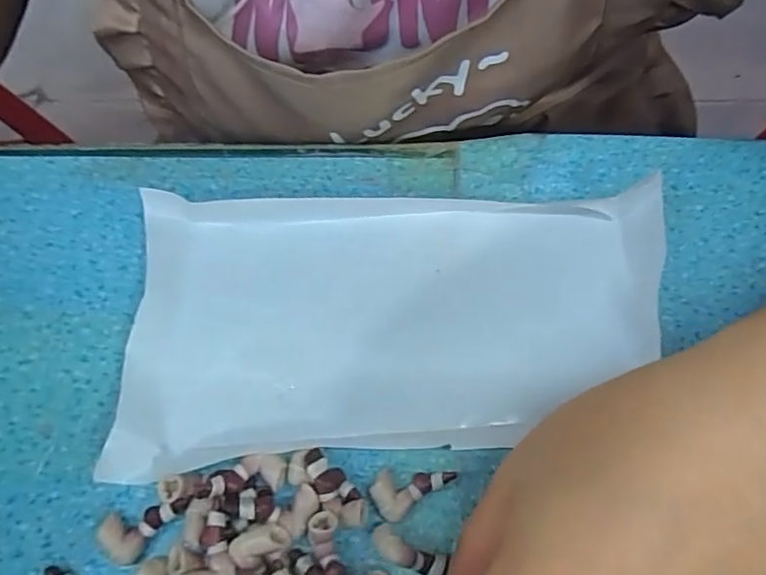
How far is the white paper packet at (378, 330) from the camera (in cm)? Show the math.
Edge pixels: (126, 341), (659, 327)
True span ≈ 20.3 cm
Apparent span = √((659 - 126)² + (341 - 327)²) = 533 px
Focal length ≈ 570 px
Distance from the camera = focal length × true span / apparent span = 570 × 20.3 / 533 = 21.7 cm
